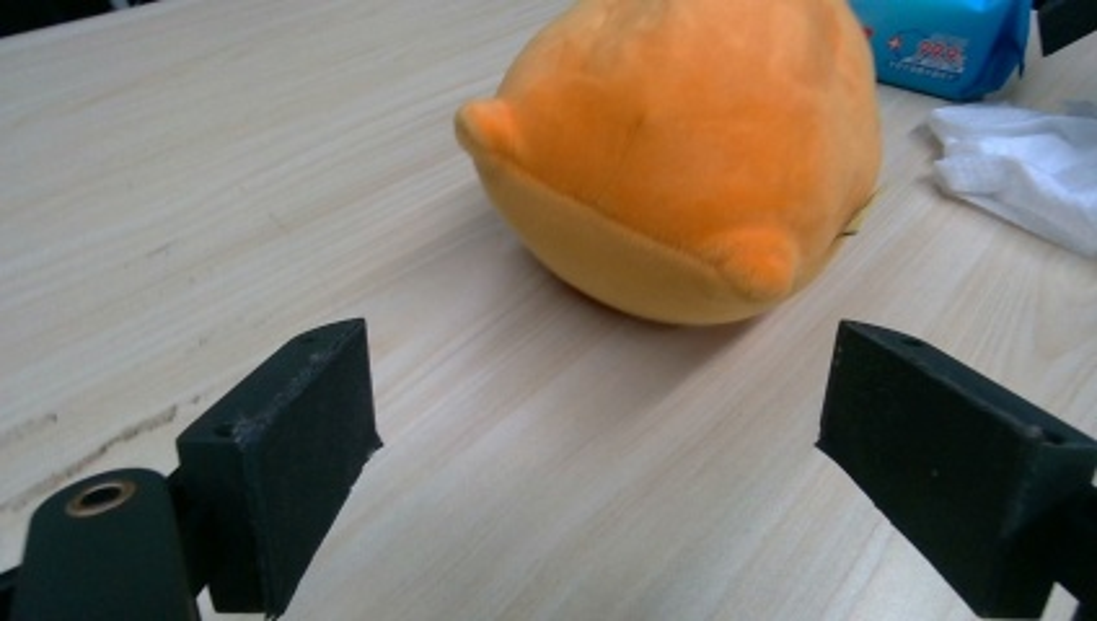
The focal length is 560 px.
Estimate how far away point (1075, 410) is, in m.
0.193
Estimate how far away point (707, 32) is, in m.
0.148
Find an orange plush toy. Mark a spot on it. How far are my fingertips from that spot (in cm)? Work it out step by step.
Where the fingertips would meet: at (596, 348), depth ≈ 11.4 cm
Orange plush toy: at (671, 138), depth ≈ 14.6 cm
Forward = object depth - fingertip depth = 14.6 - 11.4 = 3.2 cm
Right of the fingertips ≈ 2.2 cm
Down from the fingertips ≈ -5.2 cm
Distance = √(forward² + right² + down²) = √(3.2² + 2.2² + (-5.2)²) = 6.5 cm
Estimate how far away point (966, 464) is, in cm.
7.1
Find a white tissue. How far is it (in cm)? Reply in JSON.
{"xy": [1015, 166], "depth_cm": 24.6}
